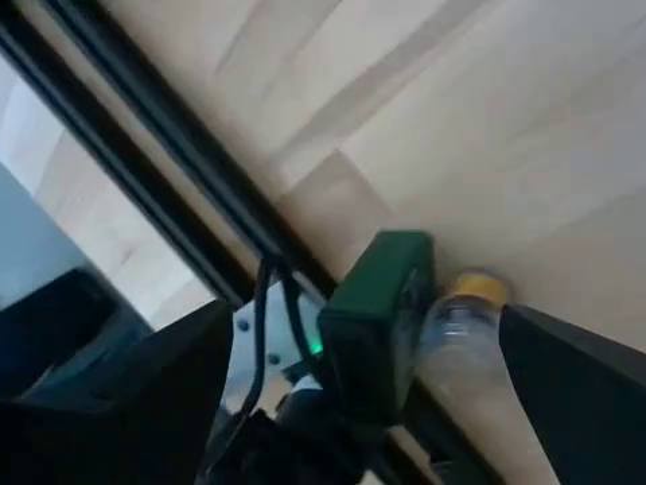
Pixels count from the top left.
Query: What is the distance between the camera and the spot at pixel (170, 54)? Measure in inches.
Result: 9.7 inches
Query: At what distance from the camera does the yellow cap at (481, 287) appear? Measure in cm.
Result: 21.5 centimeters
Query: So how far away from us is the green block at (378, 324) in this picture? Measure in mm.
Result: 173 millimeters
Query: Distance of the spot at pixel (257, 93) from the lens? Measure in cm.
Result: 23.5 centimeters
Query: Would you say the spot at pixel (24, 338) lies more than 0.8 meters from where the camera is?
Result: yes
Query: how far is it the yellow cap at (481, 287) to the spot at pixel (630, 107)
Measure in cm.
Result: 9.7 centimeters
